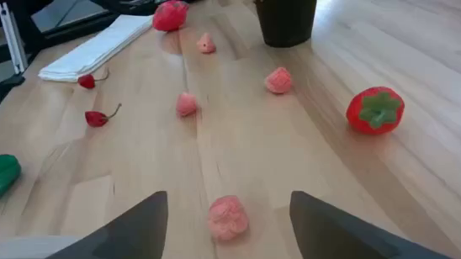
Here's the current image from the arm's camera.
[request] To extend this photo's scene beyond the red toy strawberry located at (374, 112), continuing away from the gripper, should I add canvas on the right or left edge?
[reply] Right
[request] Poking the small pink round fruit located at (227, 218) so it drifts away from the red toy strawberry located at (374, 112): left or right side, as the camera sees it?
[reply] Right
